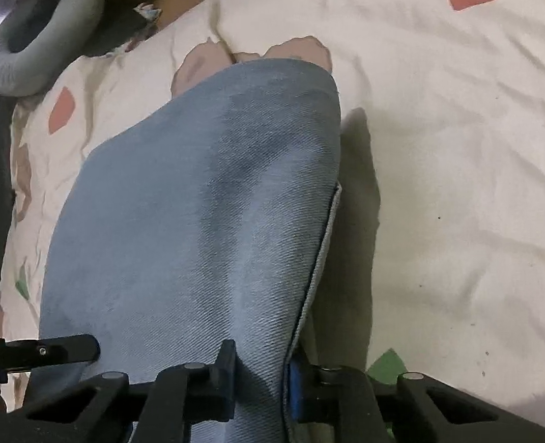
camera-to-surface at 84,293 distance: 22 centimetres
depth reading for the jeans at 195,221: 17 centimetres
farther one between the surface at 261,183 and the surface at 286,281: the surface at 261,183
